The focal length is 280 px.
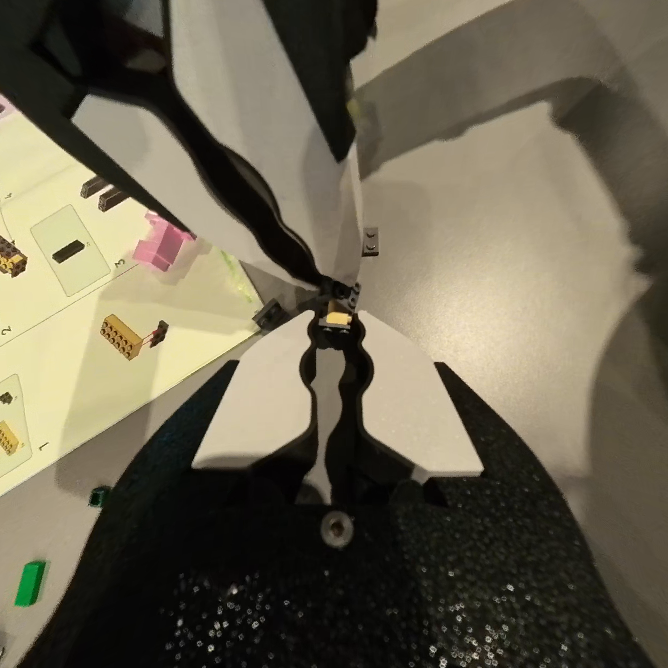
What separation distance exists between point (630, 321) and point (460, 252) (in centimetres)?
8.1

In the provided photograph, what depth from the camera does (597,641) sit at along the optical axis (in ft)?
0.135

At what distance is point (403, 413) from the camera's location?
3.02 inches

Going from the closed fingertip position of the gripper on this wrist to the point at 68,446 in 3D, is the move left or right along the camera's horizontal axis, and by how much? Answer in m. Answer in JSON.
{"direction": "left", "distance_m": 0.143}

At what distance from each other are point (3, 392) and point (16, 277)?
7.3 cm

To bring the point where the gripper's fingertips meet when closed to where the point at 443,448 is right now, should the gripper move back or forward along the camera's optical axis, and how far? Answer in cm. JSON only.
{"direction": "back", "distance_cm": 7.6}

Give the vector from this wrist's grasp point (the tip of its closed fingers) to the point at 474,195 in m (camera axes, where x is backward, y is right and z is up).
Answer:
(-0.015, 0.079, 0.070)

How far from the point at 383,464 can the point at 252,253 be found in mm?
87

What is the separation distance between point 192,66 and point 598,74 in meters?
0.240

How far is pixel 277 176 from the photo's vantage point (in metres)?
0.078

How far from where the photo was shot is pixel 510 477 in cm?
6.2

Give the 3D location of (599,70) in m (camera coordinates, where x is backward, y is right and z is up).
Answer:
(-0.170, 0.161, 0.160)

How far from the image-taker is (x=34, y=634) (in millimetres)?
127

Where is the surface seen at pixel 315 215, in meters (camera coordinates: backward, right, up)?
(-0.086, -0.006, 0.036)

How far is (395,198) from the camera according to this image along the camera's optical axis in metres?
0.166

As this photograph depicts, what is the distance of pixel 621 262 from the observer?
13.7cm

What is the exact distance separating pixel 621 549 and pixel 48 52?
237mm

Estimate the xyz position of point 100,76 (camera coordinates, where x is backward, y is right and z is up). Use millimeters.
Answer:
(-72, -60, 66)

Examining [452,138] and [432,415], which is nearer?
[432,415]

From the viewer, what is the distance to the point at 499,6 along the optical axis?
0.647ft

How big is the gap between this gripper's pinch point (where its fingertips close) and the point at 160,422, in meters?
0.107

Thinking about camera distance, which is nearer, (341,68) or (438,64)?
(341,68)

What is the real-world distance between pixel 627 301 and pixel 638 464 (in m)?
0.072

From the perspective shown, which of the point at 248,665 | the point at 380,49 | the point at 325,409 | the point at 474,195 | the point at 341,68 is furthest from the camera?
the point at 380,49

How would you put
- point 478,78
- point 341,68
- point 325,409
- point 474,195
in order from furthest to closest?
1. point 478,78
2. point 474,195
3. point 325,409
4. point 341,68

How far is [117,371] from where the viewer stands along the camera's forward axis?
159mm

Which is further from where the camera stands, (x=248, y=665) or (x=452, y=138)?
(x=452, y=138)
